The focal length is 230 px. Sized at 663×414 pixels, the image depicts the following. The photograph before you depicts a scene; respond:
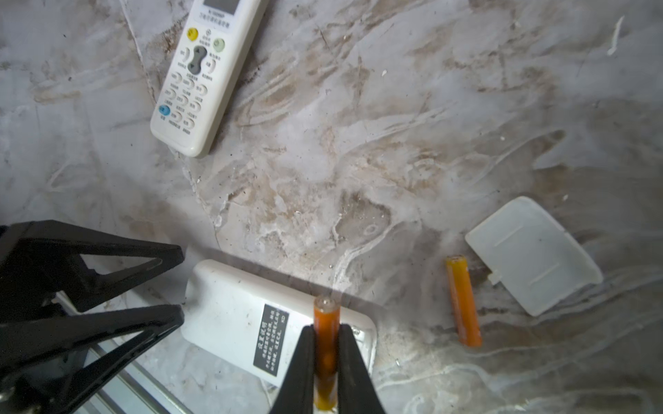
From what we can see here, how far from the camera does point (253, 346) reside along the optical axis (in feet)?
0.474

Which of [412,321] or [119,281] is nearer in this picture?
[412,321]

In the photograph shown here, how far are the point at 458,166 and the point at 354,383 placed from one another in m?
0.116

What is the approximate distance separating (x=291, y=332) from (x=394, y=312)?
62 millimetres

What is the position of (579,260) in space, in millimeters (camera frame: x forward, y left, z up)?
(114, -124, -25)

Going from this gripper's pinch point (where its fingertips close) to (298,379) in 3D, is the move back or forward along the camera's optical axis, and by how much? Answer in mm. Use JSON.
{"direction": "back", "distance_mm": 28}

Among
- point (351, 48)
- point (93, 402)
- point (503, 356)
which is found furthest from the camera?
point (93, 402)

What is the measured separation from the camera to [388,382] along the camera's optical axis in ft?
0.454

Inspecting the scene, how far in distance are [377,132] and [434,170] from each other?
40 mm

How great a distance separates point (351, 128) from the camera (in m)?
0.150

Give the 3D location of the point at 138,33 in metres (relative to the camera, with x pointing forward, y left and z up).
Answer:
(0.210, 0.169, 0.146)

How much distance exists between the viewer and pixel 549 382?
117 mm

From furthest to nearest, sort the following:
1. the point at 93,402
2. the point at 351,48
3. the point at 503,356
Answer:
the point at 93,402 → the point at 351,48 → the point at 503,356

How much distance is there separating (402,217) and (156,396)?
0.775 ft

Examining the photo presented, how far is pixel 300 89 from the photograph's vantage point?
0.162 meters

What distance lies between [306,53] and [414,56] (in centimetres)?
7.2

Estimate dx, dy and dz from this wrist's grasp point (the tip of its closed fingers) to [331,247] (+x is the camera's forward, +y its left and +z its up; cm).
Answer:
(5.7, -0.5, 2.5)

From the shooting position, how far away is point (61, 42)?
243 millimetres

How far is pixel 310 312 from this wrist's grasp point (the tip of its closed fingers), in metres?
0.043

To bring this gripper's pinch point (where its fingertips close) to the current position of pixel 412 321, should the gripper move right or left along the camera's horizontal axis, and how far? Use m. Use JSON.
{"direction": "right", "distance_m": 0.052}

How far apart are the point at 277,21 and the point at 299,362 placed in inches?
7.79

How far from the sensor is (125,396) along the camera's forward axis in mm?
199

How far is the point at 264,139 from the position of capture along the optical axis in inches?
6.63

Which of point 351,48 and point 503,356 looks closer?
point 503,356

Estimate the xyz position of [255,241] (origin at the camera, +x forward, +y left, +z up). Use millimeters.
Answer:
(168, 51, -24)

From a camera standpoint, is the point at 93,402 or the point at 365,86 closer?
the point at 365,86

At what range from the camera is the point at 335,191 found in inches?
5.98
